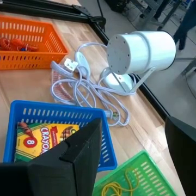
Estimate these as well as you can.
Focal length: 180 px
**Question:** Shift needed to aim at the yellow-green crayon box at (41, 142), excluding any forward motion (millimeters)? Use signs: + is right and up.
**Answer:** [-128, -99]

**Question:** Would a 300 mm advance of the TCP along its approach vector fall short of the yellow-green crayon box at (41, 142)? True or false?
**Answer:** false

